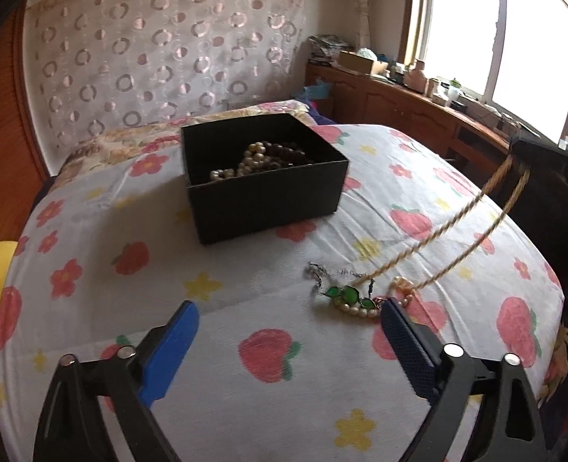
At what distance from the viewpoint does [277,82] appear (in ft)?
5.998

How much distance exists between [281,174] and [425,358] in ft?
0.464

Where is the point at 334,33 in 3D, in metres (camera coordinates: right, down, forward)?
(0.471, -1.898, 1.672)

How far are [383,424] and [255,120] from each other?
0.296 meters

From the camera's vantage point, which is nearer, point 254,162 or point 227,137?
point 254,162

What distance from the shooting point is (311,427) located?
0.096 metres

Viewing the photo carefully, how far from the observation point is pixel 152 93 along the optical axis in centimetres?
144.0

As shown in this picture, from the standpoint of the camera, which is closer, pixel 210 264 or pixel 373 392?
pixel 373 392

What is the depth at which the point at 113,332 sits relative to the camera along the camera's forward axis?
123 millimetres

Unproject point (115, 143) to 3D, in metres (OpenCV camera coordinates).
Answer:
(-0.817, -0.424, 0.889)

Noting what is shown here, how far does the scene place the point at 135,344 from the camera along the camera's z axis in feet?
0.398

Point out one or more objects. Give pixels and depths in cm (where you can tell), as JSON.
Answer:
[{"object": "flowered cloth", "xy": [252, 418], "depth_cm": 9.9}, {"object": "wooden counter", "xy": [427, 111], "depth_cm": 106.9}, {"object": "black box", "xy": [263, 201], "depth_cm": 17.6}, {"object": "gold rope chain", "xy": [441, 229]}]

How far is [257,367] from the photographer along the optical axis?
0.400 ft

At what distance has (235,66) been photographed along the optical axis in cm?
160.9

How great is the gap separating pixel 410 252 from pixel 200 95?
2026 mm

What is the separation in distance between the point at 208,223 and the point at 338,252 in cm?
10.3

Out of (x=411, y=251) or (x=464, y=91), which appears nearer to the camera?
(x=411, y=251)

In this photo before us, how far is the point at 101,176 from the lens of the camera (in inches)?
10.27
